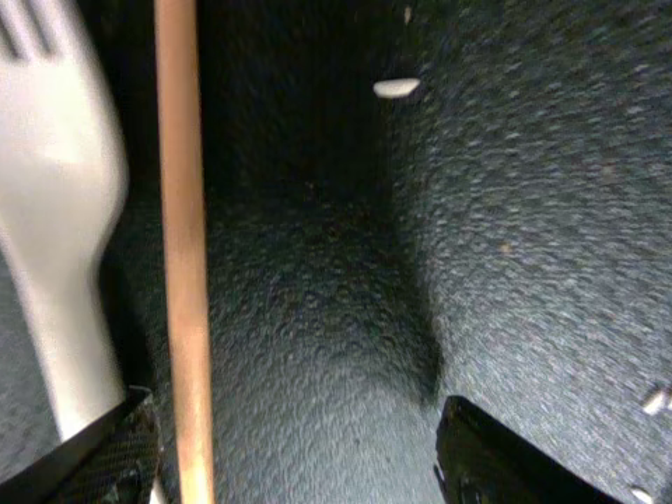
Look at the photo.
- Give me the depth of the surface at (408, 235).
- Around 3.4 inches
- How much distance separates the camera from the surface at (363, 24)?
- Around 2.8 inches
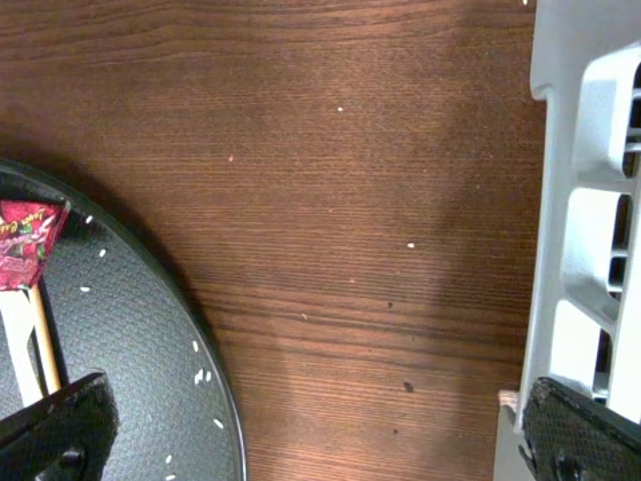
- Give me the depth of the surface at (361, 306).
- Around 9.4 inches
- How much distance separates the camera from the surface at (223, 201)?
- Around 9.7 inches
